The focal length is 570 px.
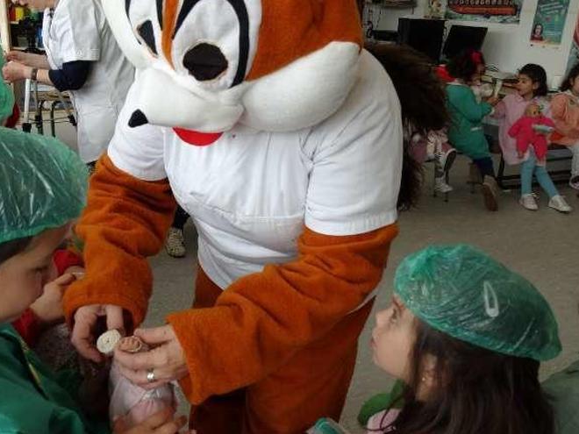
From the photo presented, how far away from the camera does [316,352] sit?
3.24 feet

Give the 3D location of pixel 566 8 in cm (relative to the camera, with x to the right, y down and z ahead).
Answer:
(239, -181, 514)

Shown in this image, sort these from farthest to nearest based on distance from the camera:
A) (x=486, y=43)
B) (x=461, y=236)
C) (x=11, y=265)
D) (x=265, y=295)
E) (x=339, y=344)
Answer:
(x=486, y=43) > (x=461, y=236) > (x=339, y=344) > (x=265, y=295) > (x=11, y=265)

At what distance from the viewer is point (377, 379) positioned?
209 centimetres

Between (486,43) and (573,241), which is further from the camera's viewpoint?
(486,43)

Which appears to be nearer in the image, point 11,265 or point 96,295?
point 11,265

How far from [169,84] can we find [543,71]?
4230 mm

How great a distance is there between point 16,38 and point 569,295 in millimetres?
5015

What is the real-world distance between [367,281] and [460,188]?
3700mm

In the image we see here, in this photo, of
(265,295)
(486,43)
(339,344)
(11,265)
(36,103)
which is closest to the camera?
(11,265)

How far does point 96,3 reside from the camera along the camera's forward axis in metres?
2.43

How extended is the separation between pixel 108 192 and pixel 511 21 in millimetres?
5478

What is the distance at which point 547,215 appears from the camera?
394 cm

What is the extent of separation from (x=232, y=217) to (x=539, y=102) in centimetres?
402

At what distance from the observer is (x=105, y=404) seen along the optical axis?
971 mm

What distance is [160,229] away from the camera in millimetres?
1066

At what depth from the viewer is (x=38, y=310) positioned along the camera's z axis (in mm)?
1065

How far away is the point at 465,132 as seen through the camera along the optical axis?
397cm

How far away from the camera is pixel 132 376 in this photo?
806 mm

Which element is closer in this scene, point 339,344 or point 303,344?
point 303,344

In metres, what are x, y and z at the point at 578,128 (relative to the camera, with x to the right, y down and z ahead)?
(2.16, -0.66, 4.46)

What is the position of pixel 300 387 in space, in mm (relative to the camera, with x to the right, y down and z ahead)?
(18, 297, 999)

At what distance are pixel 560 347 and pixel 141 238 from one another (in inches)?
29.7
